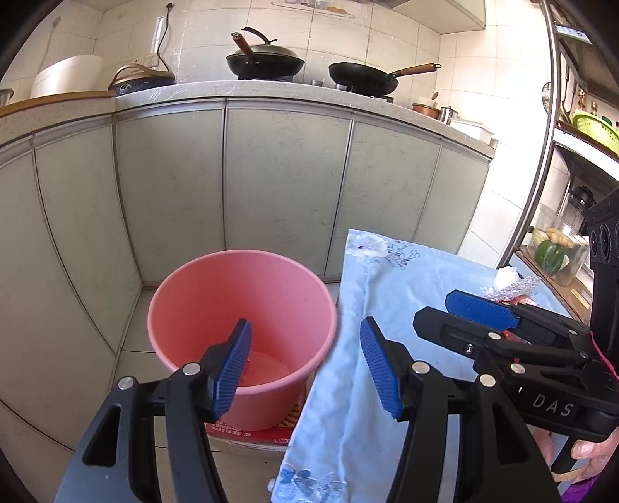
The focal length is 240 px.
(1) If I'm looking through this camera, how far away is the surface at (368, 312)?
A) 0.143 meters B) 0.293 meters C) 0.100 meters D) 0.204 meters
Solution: B
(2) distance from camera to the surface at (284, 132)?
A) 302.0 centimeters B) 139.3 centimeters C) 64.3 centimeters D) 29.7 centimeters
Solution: C
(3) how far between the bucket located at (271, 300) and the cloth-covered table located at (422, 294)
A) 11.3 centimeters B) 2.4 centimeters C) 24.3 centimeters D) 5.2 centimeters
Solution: C
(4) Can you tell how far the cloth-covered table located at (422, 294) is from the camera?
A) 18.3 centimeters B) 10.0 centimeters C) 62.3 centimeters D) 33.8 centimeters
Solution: D
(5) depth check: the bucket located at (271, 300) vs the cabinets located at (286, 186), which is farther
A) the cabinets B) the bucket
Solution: A
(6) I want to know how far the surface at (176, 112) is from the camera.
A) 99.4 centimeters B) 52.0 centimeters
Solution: B
